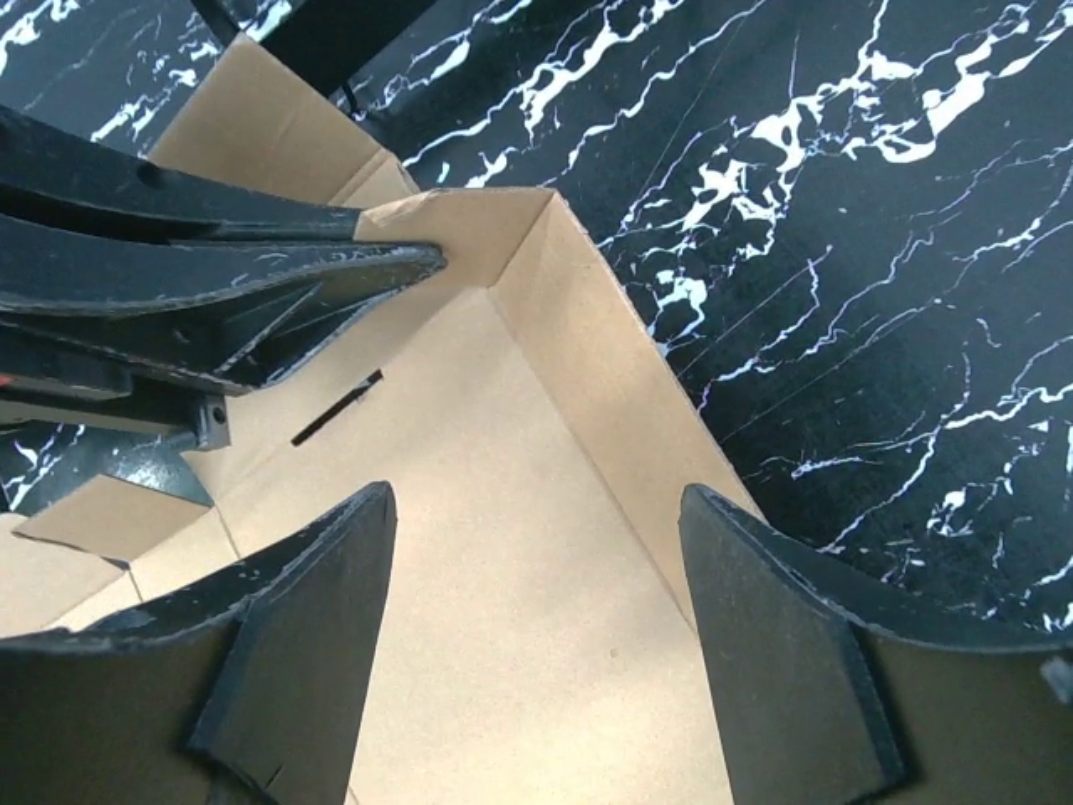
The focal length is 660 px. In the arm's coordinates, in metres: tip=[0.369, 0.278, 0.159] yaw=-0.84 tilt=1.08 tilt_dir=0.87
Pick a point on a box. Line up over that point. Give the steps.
Box: at (539, 443)
Going straight down, the gripper lands at: (620, 514)
Offset right in the picture: about -0.033 m
Offset up in the picture: about 0.031 m
Picture right, in the arm's axes = (cos(yaw), sin(yaw)) = (cos(-0.84), sin(-0.84)) = (0.667, -0.745)
Picture up, in the arm's axes = (-sin(yaw), cos(yaw)) = (0.745, 0.667)
Move = offset right * picture right + offset up * picture up = -0.033 * (0.667, -0.745) + 0.031 * (0.745, 0.667) = (0.001, 0.045) m
Goal = tip + move = (0.369, 0.278) + (0.001, 0.045) = (0.370, 0.323) m
Length of the move = sqrt(0.001^2 + 0.045^2) = 0.045 m
Lined up before moving (within 0.02 m)? 0.045 >= 0.02, so no
